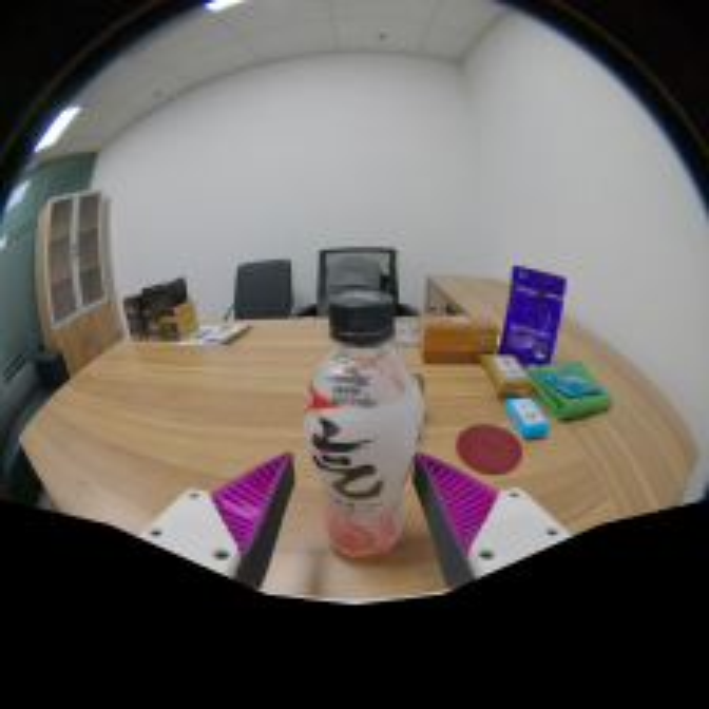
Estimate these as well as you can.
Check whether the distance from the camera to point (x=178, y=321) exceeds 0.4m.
Yes.

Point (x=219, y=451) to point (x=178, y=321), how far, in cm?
49.9cm.

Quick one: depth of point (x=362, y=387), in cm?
12.4cm.

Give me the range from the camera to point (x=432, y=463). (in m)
0.137m.

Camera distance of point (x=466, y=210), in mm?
1525mm.

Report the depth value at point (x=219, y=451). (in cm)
31.1cm.

